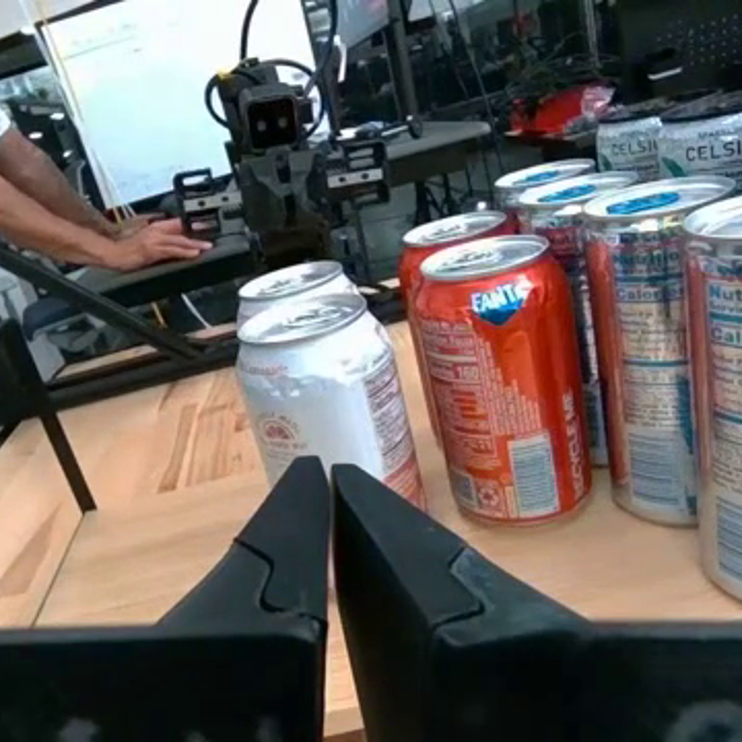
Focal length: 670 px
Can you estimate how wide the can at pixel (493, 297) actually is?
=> 6.0 cm
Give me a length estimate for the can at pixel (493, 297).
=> 12.6 cm
